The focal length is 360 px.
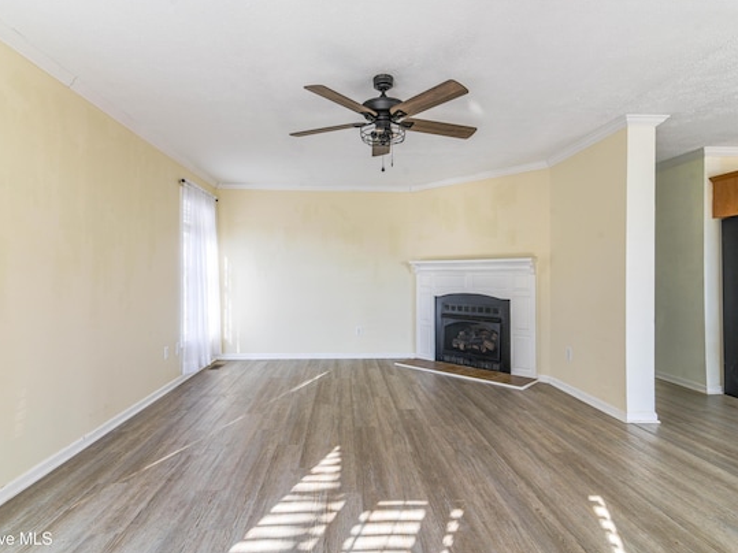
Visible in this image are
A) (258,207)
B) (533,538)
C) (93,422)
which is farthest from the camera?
(258,207)

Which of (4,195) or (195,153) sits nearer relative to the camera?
(4,195)

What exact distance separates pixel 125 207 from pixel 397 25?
263 centimetres

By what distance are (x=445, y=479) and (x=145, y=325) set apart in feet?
9.55

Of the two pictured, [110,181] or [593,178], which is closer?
[110,181]

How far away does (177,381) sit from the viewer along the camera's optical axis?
155 inches

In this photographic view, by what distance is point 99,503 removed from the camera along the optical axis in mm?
1938

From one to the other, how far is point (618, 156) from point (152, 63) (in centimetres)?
366

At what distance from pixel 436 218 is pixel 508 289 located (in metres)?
1.46

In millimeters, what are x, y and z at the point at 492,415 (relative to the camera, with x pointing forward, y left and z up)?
(3196, -1095, -1235)

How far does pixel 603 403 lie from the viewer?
10.8ft

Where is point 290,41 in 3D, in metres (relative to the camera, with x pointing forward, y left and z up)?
(1.98, 0.44, 1.32)

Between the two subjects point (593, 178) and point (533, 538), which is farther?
point (593, 178)

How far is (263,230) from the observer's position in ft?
17.2

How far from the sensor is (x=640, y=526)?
70.6 inches

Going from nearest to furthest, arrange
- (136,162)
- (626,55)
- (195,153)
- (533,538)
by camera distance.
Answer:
(533,538), (626,55), (136,162), (195,153)

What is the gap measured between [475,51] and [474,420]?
9.03 feet

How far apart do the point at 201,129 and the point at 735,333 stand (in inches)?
222

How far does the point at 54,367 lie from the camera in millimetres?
2265

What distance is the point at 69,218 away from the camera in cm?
241

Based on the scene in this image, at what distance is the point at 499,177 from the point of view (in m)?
4.61

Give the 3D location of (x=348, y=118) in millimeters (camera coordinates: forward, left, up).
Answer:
(2959, 173, 1322)

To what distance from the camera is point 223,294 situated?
5.20 meters
